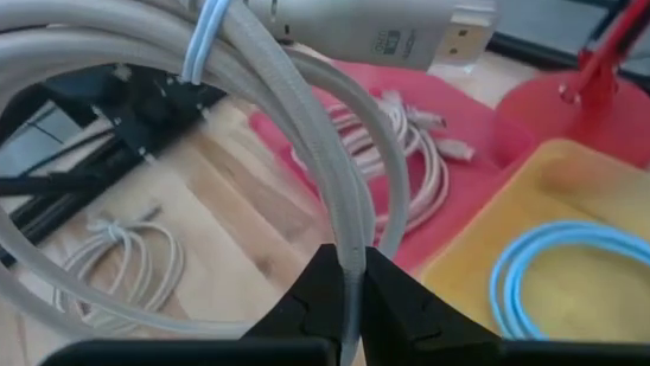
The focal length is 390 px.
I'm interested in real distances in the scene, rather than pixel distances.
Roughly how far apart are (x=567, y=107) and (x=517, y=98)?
4.8cm

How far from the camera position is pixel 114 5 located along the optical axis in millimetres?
78

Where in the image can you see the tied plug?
[389,34]

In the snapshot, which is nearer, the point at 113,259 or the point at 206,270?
the point at 206,270

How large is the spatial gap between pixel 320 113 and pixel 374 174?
0.326 m

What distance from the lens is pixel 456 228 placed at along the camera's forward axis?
0.381 m

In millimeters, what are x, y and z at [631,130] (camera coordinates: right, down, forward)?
(286, -48, 367)

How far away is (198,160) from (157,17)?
1.589ft

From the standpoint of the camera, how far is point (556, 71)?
460 millimetres

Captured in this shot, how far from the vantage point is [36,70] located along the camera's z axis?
0.088 m

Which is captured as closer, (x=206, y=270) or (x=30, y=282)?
(x=206, y=270)

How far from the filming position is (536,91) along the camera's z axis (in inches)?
16.62

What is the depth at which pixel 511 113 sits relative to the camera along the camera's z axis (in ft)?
1.361

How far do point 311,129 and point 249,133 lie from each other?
1.574 ft

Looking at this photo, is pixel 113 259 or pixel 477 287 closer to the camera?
pixel 477 287

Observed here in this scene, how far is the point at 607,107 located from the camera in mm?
381

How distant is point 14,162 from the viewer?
0.667 m

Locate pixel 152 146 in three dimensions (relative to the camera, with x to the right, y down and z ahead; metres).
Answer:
(-0.256, -0.054, 0.564)
